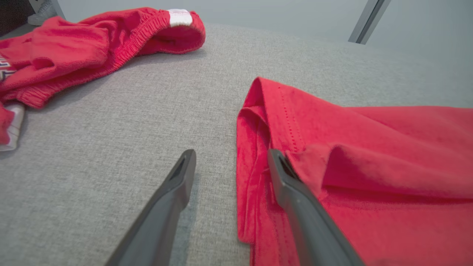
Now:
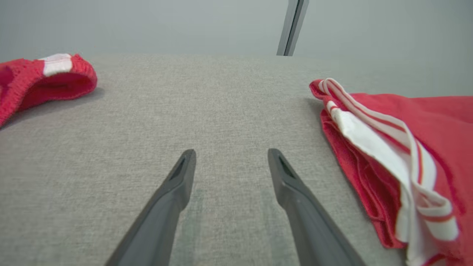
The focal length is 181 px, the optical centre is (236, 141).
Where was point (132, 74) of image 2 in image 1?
[226, 40]
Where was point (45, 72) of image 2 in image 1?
[170, 22]
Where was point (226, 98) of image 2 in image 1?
[322, 74]
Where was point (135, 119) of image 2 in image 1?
[240, 79]
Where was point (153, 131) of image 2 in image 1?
hidden
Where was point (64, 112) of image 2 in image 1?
[174, 64]
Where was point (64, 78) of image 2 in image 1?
[179, 32]
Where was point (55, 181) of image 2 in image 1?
[181, 119]
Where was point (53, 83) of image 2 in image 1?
[163, 37]
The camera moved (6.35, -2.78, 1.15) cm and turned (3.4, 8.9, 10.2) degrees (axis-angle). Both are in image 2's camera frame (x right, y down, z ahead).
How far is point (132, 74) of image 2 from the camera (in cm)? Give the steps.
Match in image 1: (226, 40)
Lens distortion: small
Without the rotation = (226, 40) rotated by (-3.4, -8.9, -10.2) degrees = (181, 57)
Disparity in x = 181 - 132 = 49 px
Pixels from centre = 181 - 236 = -55 px
Depth = (focal length * move right - pixels from centre * move ahead) / disparity = (181 * 6.35 - (-55) * 1.15) / 49 = (1149.35 - (-63.25)) / 49 = 1212.6 / 49 = 24.7 cm
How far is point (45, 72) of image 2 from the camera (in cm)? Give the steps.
Match in image 1: (170, 22)
Lens distortion: too large to triangulate
Estimated depth ~ 15.1 cm
